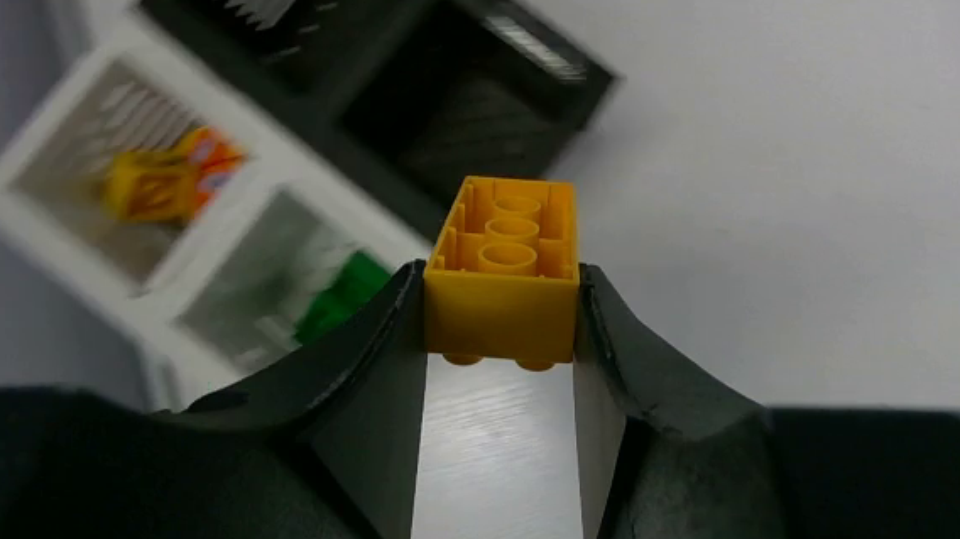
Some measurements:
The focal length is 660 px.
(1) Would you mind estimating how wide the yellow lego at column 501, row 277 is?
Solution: 3cm
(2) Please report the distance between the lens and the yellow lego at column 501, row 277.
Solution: 13cm
